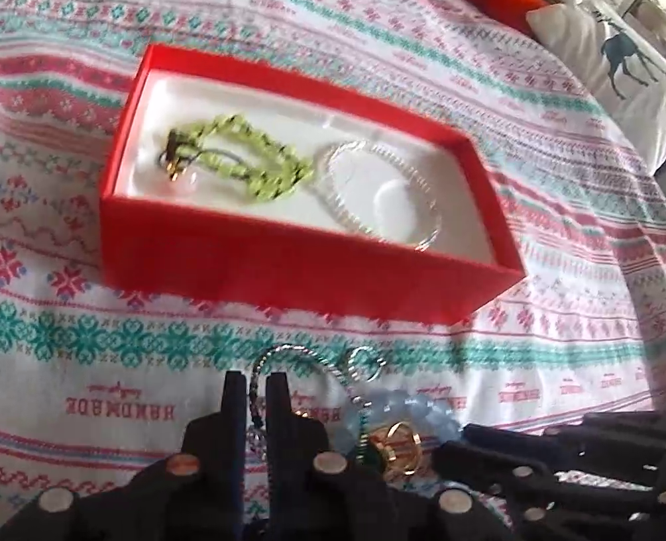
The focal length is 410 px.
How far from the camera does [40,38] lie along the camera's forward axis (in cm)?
15.9

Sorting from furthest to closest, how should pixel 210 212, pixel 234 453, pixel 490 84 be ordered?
1. pixel 490 84
2. pixel 210 212
3. pixel 234 453

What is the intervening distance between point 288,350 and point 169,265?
59 mm

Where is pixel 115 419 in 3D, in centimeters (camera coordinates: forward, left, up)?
(11.9, 7.3, -5.2)

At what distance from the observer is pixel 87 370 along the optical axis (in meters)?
0.12

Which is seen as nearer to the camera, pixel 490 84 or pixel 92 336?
pixel 92 336

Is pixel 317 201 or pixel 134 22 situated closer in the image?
pixel 317 201

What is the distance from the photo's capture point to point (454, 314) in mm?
204

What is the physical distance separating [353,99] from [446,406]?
0.15 metres

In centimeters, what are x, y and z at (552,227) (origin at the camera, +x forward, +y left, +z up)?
(32.8, -20.0, 3.9)

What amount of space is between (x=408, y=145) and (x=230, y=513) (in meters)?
0.19

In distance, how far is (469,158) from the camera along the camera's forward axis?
216 mm

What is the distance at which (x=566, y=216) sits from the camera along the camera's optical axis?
362 mm

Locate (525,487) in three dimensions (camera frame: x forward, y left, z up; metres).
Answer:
(0.119, -0.073, -0.075)

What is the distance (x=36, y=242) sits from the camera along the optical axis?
0.418 feet

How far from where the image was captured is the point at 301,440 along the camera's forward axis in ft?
0.28

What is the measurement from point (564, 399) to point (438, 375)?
0.405ft

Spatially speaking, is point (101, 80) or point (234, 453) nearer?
point (234, 453)

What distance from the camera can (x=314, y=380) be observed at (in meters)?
0.16

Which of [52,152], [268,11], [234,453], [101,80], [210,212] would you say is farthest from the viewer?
[268,11]

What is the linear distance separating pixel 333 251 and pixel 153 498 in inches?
3.83

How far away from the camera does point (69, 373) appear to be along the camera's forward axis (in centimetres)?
11.7

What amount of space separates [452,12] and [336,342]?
18.03 inches
